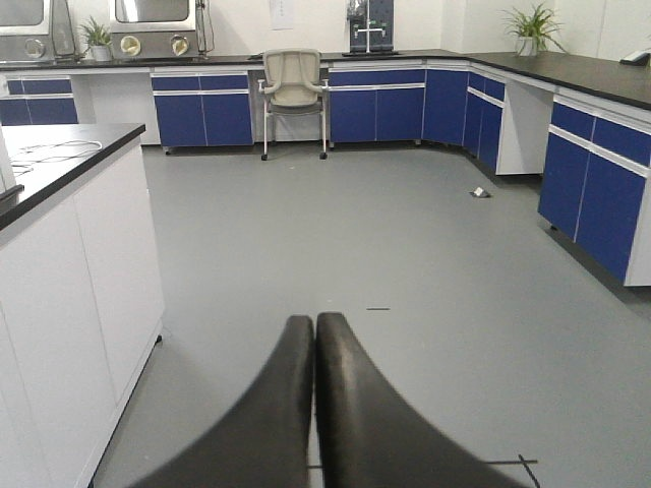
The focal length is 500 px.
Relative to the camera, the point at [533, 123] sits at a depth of 314.4 cm.
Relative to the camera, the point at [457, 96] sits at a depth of 389.9 cm.
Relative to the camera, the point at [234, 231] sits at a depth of 274.3 cm.
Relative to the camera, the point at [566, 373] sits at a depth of 158.1 cm.
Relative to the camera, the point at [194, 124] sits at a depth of 425.9 cm.
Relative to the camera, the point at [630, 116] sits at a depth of 184.0 cm.
